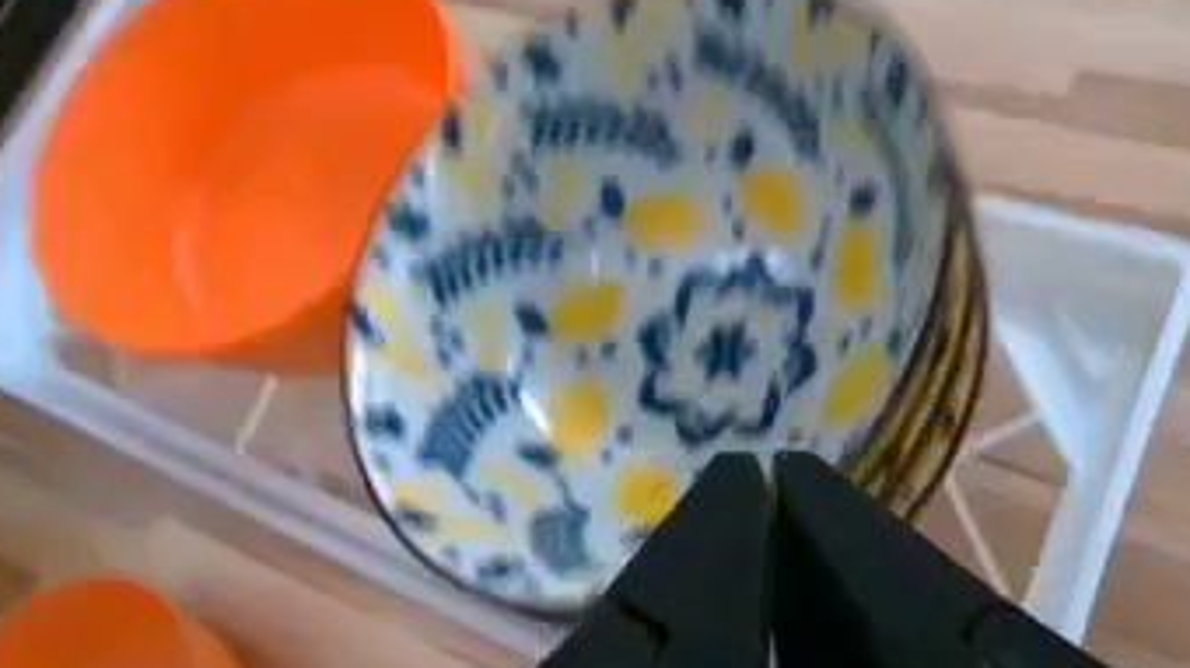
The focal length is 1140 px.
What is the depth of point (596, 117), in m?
0.242
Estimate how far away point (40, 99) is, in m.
0.595
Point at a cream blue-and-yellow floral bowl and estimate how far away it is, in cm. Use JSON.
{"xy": [652, 264], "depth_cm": 24.1}
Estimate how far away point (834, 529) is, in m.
0.084
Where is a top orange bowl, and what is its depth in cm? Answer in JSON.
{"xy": [253, 103], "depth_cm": 33.1}
